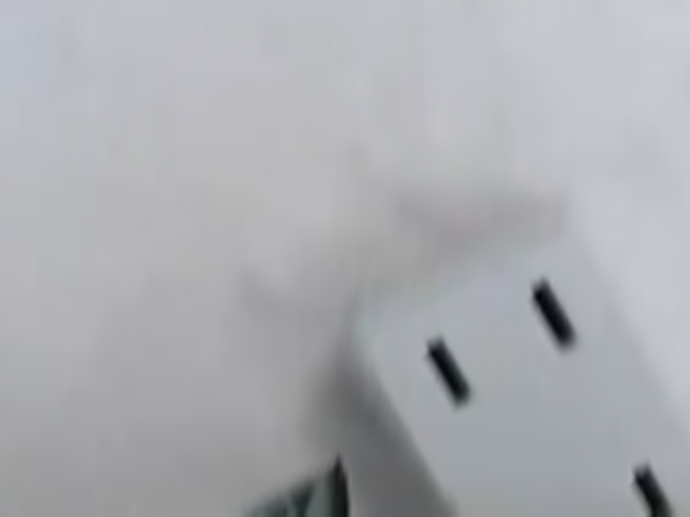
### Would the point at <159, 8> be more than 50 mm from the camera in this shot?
Yes.

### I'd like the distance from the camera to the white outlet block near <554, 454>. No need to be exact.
115 mm.

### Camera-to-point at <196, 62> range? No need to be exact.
122 mm.

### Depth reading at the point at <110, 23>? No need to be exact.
122 mm.

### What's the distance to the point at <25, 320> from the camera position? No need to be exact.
127 mm.

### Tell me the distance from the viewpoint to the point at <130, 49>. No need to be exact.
122 mm.

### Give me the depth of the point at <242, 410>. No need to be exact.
129 mm.

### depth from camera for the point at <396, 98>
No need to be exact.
122 mm.

